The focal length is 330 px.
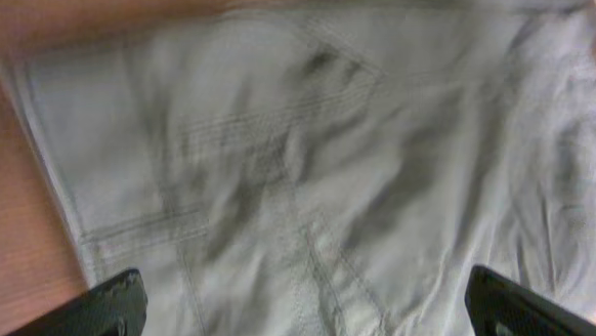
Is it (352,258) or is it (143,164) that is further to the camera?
(352,258)

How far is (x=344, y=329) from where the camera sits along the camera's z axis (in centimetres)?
21.1

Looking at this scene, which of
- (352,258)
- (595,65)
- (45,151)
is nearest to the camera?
(45,151)

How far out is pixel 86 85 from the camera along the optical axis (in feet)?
0.530

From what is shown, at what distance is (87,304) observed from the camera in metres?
0.074

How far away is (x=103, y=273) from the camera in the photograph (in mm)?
157

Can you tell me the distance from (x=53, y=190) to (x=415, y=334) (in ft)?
0.784

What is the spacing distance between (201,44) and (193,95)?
30 millimetres

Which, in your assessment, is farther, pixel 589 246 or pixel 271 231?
pixel 589 246

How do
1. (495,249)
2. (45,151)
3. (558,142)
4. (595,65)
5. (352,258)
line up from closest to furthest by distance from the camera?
(45,151) < (352,258) < (495,249) < (558,142) < (595,65)

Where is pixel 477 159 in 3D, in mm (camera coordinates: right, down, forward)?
(157, -8, 285)

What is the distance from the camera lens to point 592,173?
375 mm

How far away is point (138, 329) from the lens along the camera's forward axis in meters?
0.094

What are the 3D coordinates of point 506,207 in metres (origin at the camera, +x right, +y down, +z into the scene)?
(0.191, 0.036, 0.296)

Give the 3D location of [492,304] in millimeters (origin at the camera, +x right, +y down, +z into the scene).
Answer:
(49, 34, 81)

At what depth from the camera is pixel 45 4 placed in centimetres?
15.7

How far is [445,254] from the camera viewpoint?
0.843ft

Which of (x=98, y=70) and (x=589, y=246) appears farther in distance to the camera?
(x=589, y=246)

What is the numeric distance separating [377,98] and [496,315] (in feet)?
0.600

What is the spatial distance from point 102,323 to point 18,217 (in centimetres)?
10.2

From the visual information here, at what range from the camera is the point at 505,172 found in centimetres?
30.0

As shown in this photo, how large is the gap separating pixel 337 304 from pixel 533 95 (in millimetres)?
299

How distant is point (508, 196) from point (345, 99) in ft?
0.627
